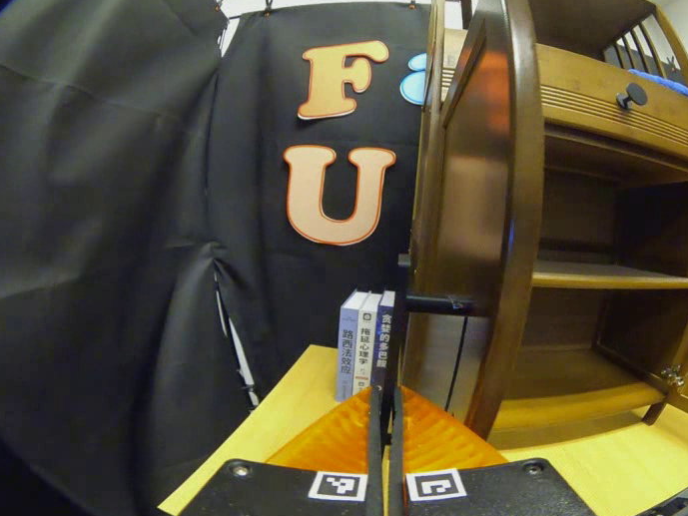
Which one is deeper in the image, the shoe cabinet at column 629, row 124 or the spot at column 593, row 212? The spot at column 593, row 212.
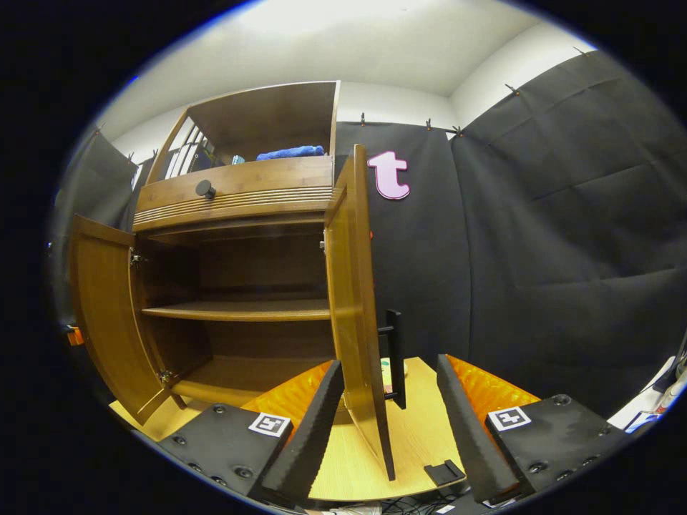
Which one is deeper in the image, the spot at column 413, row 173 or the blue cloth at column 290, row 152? The spot at column 413, row 173.
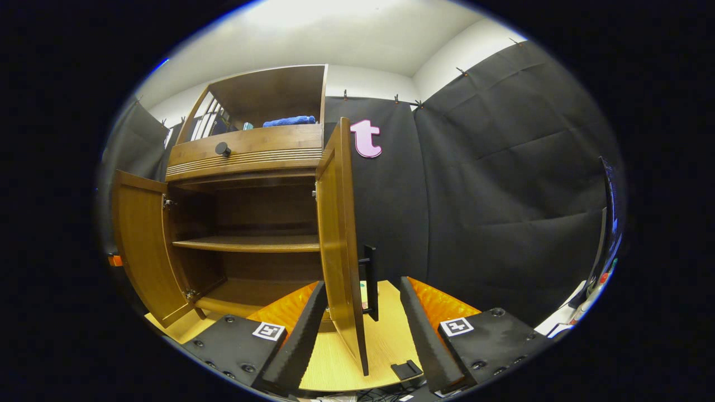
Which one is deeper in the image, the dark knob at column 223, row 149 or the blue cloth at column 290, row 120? The blue cloth.
